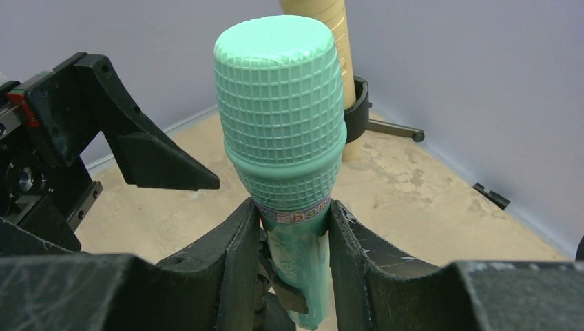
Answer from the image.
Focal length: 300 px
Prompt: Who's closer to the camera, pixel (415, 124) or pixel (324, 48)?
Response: Pixel (324, 48)

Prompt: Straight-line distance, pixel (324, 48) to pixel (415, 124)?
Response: 67.0cm

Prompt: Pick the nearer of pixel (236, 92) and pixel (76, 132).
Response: Pixel (236, 92)

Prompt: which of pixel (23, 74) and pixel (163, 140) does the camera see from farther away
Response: Pixel (23, 74)

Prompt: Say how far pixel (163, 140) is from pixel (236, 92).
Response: 15.9cm

